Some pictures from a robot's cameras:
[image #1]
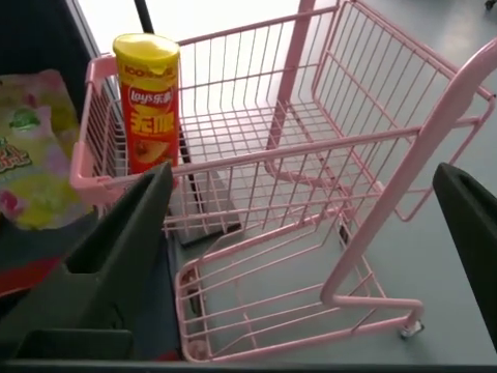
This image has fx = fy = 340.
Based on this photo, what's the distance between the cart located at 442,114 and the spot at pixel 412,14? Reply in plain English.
Roughly 273.2 cm in a straight line.

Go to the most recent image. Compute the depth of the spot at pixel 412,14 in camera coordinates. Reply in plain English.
Roughly 251.3 cm from the viewpoint.

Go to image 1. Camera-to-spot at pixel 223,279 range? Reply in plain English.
I'd say 101.8 cm.

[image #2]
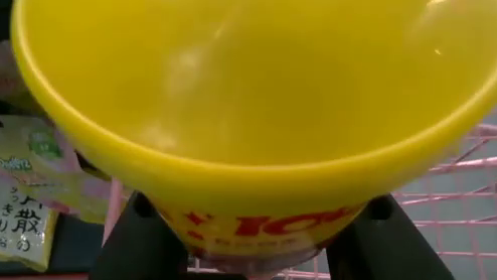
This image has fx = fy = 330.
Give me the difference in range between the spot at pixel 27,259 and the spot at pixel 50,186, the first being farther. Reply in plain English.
by 10.3 cm

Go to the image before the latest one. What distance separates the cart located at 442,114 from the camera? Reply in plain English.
33.1 cm.

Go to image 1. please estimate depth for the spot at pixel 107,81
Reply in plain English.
I'd estimate 57.6 cm.

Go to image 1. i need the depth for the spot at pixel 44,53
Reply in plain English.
The camera is 60.0 cm from the spot at pixel 44,53.

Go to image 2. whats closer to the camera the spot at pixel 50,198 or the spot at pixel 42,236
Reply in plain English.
That would be the spot at pixel 50,198.

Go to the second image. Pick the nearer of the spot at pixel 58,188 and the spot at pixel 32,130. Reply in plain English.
The spot at pixel 32,130, by the look of it.

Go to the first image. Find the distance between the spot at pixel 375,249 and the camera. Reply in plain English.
I'd estimate 111.8 cm.

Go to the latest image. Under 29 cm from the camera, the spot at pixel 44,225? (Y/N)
N

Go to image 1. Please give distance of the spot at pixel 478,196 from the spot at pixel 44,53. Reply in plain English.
Around 69.0 cm, point to point.

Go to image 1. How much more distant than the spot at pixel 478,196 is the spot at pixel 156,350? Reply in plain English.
Around 74.1 cm, I think.

